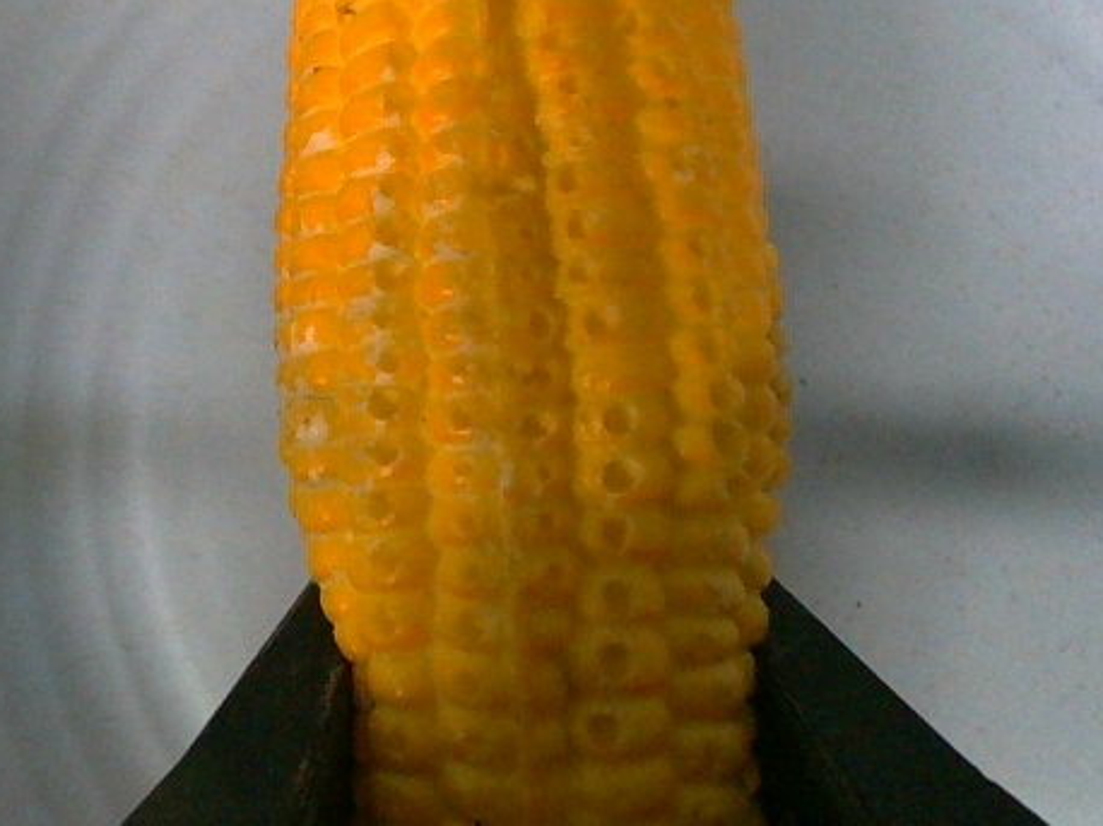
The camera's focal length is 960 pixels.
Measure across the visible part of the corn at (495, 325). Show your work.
True span: about 4.2 cm
Edge pixels: (278, 325), (779, 325)
Apparent span = 779 - 278 = 501 px
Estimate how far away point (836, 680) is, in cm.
7.3
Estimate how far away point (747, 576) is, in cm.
7.7
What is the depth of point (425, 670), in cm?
7.3
